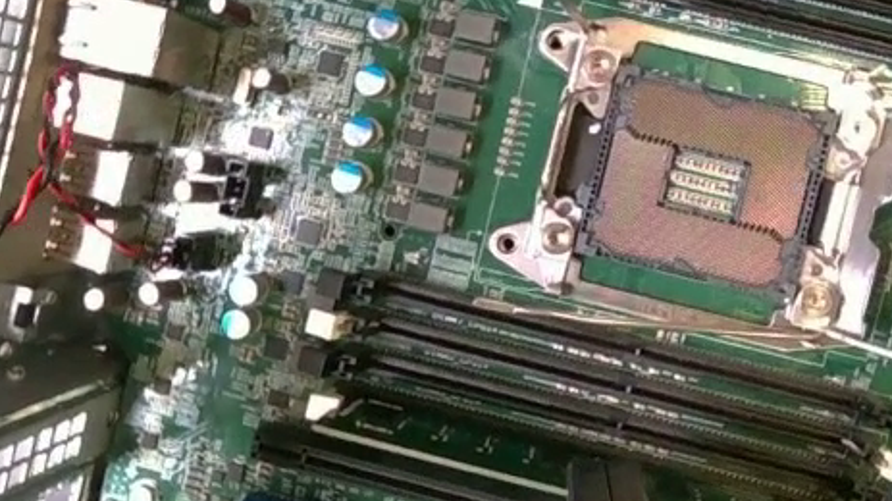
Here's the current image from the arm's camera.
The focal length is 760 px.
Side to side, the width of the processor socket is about 5.7cm.
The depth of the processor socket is 20.4cm.
